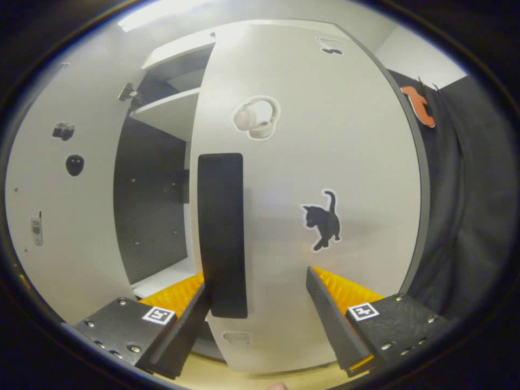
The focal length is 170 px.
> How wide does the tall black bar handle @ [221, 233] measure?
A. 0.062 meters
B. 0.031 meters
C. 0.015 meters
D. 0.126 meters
B
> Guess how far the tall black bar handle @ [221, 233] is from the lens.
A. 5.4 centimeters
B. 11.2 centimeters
B
